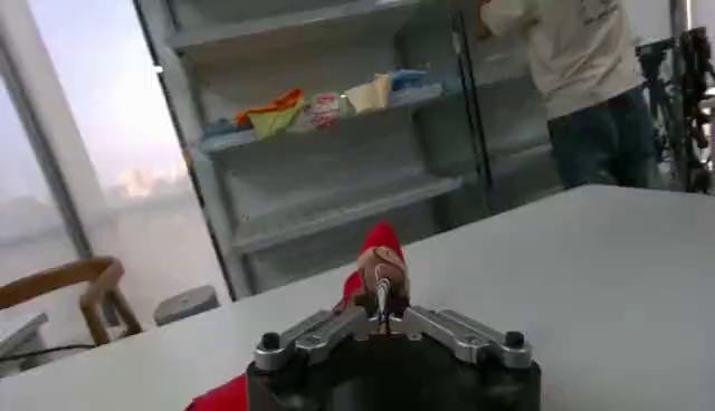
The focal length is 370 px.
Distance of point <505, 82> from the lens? 140.1 centimeters
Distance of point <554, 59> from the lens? 127.5 centimeters
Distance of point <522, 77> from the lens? 140.4 centimeters
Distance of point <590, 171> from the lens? 129.4 centimeters
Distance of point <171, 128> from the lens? 170.0 centimeters
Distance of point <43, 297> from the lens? 161.9 centimeters
